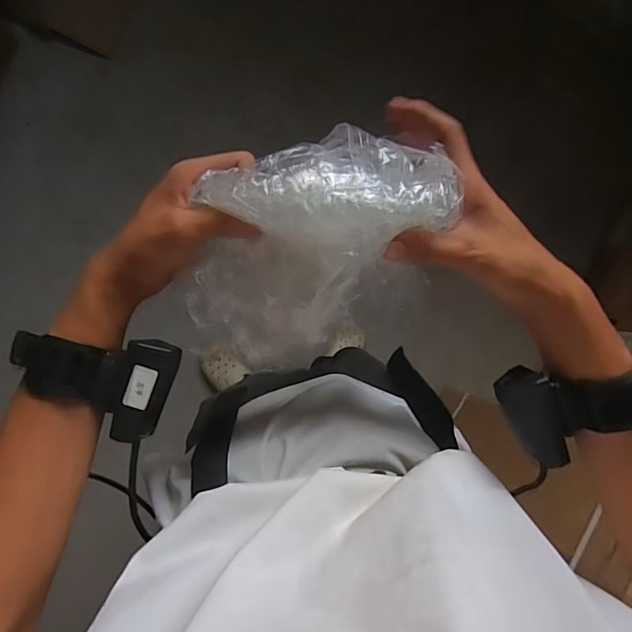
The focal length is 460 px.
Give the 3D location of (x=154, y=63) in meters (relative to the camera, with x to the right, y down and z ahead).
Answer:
(-0.508, -0.791, 1.447)

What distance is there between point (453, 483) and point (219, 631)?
0.169 metres

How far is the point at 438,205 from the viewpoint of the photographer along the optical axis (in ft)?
0.949

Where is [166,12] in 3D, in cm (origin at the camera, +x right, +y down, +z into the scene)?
(-47.2, -96.0, 146.0)

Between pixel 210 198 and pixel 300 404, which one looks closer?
pixel 210 198

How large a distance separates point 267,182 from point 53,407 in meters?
0.199

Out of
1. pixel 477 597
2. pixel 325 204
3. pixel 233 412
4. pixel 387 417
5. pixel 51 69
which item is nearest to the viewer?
pixel 477 597

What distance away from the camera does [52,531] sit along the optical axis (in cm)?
29.7

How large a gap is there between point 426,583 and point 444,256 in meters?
0.182

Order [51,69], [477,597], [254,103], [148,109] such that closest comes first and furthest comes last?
[477,597] → [51,69] → [148,109] → [254,103]

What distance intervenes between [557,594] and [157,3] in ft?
5.757

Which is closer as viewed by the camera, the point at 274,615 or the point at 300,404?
the point at 274,615

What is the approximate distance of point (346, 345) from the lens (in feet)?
4.509

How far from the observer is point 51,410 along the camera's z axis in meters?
0.296

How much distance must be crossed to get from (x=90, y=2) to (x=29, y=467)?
5.045 ft

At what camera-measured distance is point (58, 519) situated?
30.2 centimetres

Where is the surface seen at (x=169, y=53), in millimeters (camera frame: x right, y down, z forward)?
(-462, -827, 1454)

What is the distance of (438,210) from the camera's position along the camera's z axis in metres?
0.290

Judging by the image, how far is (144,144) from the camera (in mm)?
1553

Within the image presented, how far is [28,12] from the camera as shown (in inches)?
48.82

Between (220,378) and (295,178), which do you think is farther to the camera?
(220,378)

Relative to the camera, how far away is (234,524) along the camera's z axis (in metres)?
0.312
